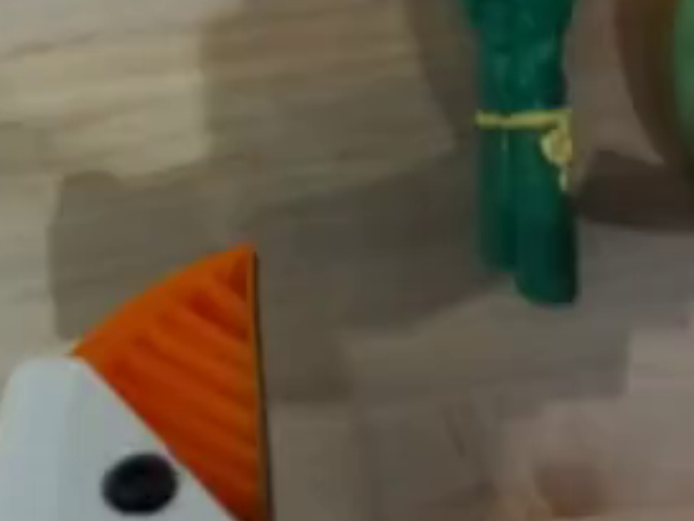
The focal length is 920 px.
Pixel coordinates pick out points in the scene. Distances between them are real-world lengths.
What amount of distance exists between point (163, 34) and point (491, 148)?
87 millimetres

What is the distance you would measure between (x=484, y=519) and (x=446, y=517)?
0.039 feet

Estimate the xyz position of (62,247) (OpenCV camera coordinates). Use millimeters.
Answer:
(-75, -3, 239)

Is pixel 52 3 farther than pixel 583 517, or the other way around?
pixel 583 517

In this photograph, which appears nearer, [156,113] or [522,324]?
[156,113]

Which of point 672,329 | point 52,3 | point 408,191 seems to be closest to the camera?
point 52,3

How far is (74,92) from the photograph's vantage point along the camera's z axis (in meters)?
0.23

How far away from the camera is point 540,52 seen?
22.9 cm

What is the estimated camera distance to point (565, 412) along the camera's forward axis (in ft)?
0.92

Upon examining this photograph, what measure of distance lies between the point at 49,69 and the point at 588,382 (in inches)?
6.89

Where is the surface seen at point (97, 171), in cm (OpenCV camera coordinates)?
(-6.5, -2.3, 23.6)

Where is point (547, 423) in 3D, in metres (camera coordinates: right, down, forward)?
(0.059, 0.048, 0.280)

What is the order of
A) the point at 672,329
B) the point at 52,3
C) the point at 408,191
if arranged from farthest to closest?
the point at 672,329, the point at 408,191, the point at 52,3

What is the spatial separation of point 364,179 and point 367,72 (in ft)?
0.09

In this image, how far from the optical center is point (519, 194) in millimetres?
238

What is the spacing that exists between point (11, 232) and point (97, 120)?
0.122 feet

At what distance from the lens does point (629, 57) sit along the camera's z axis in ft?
0.84

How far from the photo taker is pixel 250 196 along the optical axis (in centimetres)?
24.5

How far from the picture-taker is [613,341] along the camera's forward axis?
27.7 centimetres

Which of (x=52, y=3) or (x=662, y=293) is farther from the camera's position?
(x=662, y=293)

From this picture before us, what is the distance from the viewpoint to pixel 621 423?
0.28 metres

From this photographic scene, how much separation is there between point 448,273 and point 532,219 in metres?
0.03

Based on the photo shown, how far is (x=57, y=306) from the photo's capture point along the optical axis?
0.796ft
